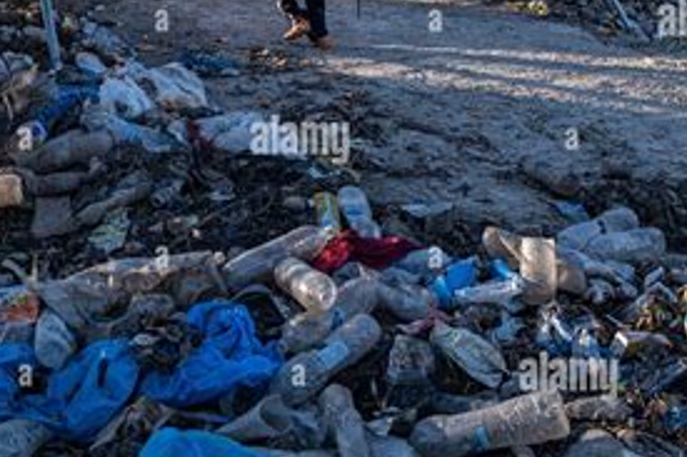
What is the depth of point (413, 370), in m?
3.414
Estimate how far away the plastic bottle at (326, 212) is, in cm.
473.0
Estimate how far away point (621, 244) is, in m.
4.609
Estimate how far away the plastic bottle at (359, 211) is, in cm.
483.2
